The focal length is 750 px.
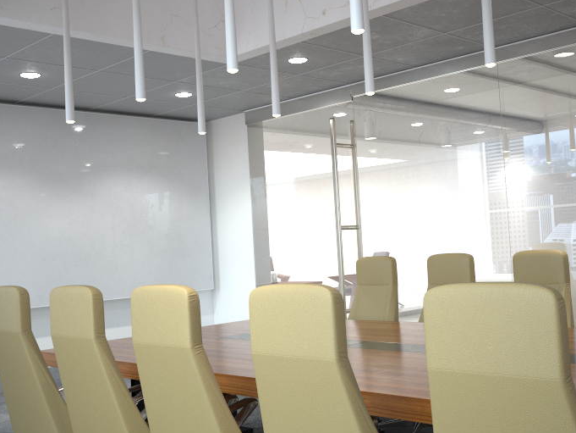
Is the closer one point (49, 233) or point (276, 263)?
point (49, 233)

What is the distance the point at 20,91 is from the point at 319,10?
390 centimetres

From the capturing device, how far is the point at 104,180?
9.95 metres

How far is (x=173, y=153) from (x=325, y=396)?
8.48 metres

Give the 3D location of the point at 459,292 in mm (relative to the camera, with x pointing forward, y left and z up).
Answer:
(2200, -505, -224)

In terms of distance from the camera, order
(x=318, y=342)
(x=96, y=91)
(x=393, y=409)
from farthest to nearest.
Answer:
(x=96, y=91), (x=393, y=409), (x=318, y=342)

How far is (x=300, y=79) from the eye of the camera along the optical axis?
887 cm

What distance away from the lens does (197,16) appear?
6.99m

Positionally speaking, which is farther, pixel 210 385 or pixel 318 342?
pixel 210 385

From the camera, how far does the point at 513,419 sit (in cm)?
211

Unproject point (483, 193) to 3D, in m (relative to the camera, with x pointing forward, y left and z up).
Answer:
(8.03, -2.10, 0.25)

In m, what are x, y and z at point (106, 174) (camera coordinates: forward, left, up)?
(9.99, 2.40, 0.56)

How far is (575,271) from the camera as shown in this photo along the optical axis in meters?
7.32

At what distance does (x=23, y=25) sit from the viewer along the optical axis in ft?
20.5

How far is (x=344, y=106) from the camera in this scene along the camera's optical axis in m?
9.40

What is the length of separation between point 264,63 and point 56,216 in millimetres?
3415

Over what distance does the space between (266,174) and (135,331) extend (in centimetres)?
714

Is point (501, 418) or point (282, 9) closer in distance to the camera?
point (501, 418)

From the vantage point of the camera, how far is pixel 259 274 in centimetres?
1058

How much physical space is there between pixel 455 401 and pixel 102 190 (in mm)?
8280

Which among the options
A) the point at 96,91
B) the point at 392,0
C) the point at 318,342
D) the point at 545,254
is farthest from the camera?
the point at 96,91

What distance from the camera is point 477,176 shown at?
8.08m

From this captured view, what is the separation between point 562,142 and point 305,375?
5.57 meters
